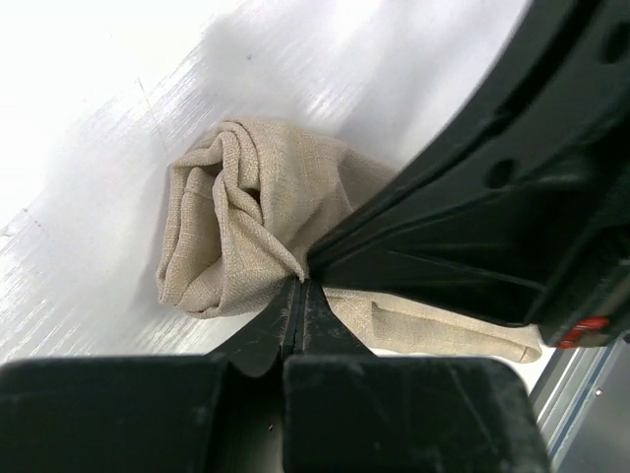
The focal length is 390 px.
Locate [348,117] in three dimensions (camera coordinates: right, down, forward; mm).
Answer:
(15, -61, 189)

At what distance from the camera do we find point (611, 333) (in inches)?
4.58

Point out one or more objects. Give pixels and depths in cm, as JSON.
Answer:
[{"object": "white table", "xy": [90, 196], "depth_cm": 13.8}, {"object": "napkin", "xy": [247, 217], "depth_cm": 13.8}]

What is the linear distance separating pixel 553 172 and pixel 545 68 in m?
0.026

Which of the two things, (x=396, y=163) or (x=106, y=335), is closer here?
(x=106, y=335)

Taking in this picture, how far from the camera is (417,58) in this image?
8.03 inches

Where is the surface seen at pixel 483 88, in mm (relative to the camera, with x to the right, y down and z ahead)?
(48, -44, 110)

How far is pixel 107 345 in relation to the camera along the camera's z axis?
5.95 inches

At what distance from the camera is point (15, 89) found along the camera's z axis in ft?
0.399

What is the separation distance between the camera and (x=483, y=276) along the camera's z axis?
13.4cm

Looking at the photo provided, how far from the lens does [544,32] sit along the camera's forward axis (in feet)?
0.302

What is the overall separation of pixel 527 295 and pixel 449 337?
0.334ft

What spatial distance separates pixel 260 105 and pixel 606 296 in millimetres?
140

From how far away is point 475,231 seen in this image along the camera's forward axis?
0.383 feet

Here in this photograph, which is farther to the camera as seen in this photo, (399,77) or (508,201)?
(399,77)

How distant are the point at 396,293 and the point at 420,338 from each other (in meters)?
0.079

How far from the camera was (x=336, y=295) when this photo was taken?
0.544 feet

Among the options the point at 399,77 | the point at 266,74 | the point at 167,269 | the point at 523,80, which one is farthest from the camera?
the point at 399,77
